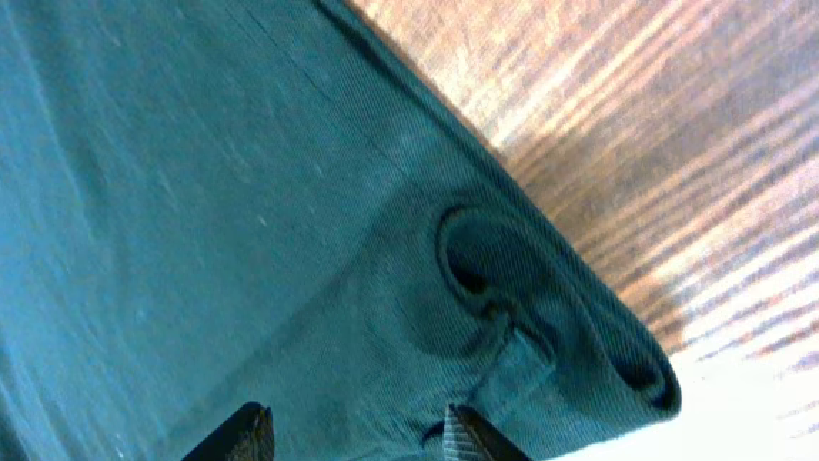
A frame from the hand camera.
> would 1.4 centimetres of forward travel leave the gripper short of the shirt located at column 505, row 299
yes
> Up or down, and how much, to bring the fingers in line with the shirt located at column 505, row 299 in the wrist camera picture? I need it in centimetres.
1.4 centimetres up
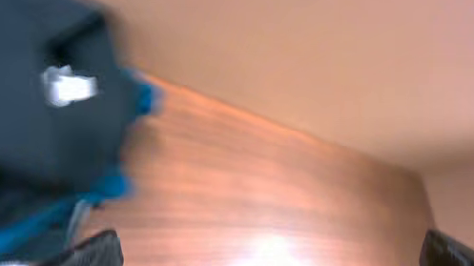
> would 20 centimetres of forward travel leave the gripper short of the black fabric located at column 33, row 134
no
